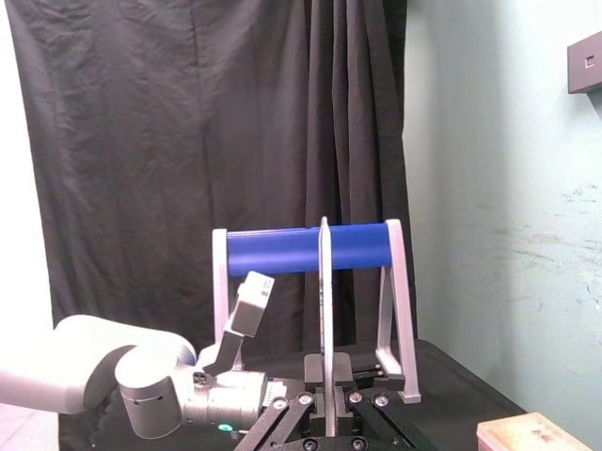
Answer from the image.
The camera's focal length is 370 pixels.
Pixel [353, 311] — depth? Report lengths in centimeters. About 111.9cm
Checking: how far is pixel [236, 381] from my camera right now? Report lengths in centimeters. About 37.3cm
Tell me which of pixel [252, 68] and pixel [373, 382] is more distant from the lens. Pixel [252, 68]
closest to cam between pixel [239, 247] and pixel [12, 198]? Pixel [239, 247]
